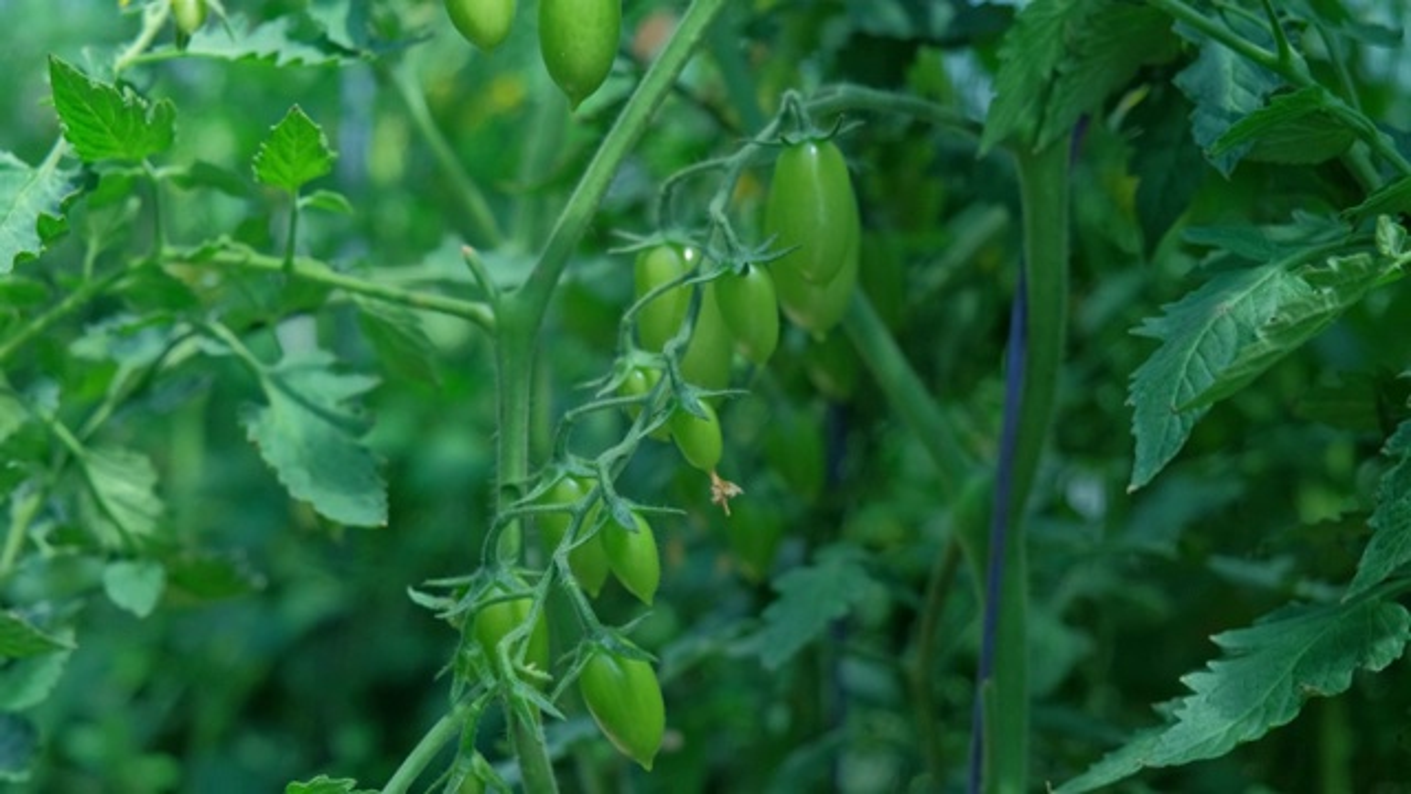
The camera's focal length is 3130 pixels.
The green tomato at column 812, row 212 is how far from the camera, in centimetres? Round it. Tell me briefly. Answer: Close to 84 centimetres.
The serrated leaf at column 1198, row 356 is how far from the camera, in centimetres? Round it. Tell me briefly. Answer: Close to 76 centimetres.
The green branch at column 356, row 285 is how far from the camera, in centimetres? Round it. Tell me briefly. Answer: Close to 89 centimetres.
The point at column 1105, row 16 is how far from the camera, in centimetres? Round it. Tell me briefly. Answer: Close to 84 centimetres.
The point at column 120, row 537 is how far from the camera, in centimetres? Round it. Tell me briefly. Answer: Close to 96 centimetres.
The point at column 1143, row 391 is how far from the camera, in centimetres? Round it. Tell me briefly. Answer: Close to 76 centimetres.
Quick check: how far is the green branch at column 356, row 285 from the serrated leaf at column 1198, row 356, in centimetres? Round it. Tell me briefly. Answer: Around 25 centimetres, point to point.
